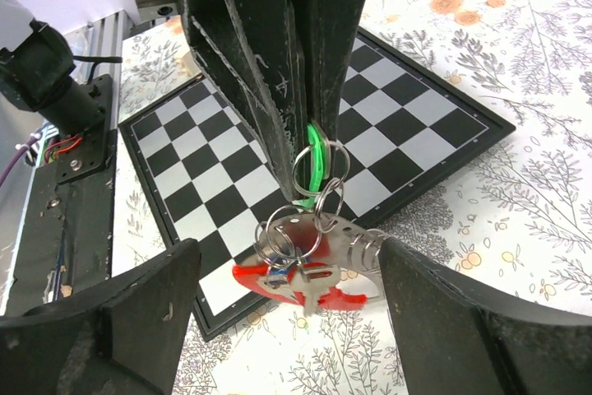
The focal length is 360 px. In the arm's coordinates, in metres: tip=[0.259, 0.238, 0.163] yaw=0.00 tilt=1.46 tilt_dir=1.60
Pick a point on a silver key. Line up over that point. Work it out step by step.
Silver key: at (312, 281)
Going straight down, the gripper lands at: (295, 254)
Error right in the picture ≈ 0.003 m
Error up in the picture ≈ -0.004 m
Picture right, in the arm's axes = (cos(yaw), sin(yaw)) = (cos(0.00), sin(0.00)) = (1.000, 0.000)
Picture up, in the arm's axes = (-sin(yaw), cos(yaw)) = (0.000, 1.000)
Move = error right * picture right + error up * picture up = 0.003 * (1.000, 0.000) + (-0.004) * (0.000, 1.000) = (0.003, -0.004) m
New position = tip + move = (0.259, 0.238) + (0.003, -0.004) = (0.262, 0.234) m
Length of the move = sqrt(0.003^2 + (-0.004)^2) = 0.005 m
Lined up already (within 0.02 m)? 0.005 < 0.02, so yes
